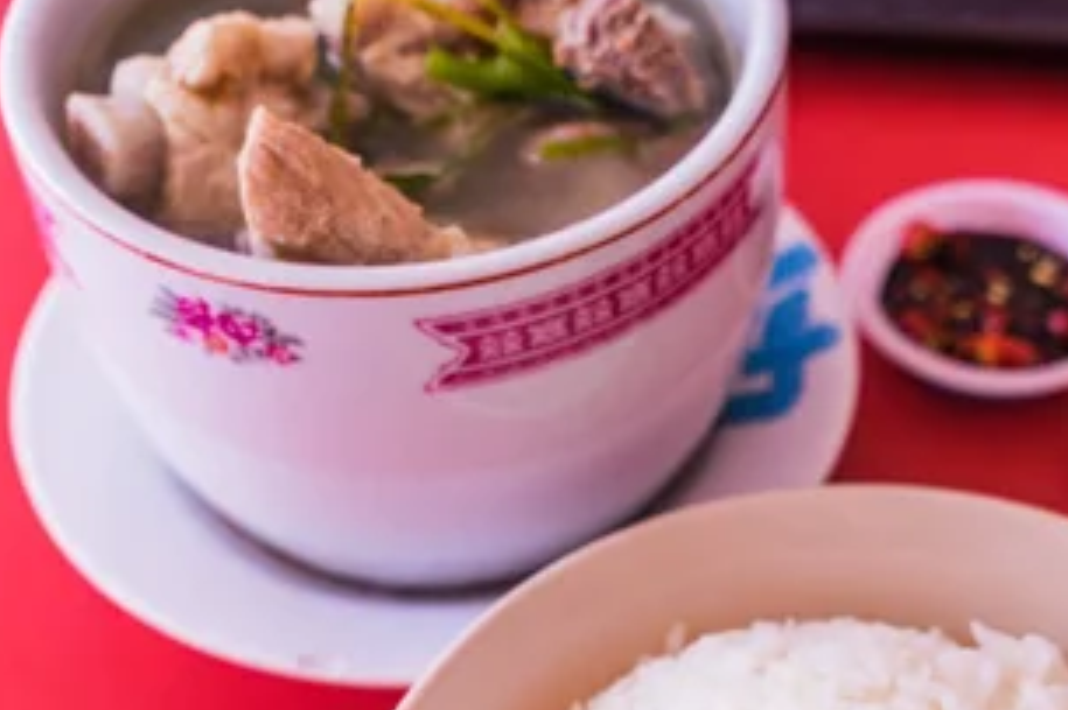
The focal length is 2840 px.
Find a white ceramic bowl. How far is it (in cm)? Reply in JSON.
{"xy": [414, 348], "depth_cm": 44.1}
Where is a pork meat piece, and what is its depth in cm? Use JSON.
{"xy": [194, 117], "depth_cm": 47.0}
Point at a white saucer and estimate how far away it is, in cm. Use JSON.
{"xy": [334, 617], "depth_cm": 49.2}
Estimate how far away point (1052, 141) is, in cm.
60.7
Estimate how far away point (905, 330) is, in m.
0.560
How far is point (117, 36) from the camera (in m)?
0.496
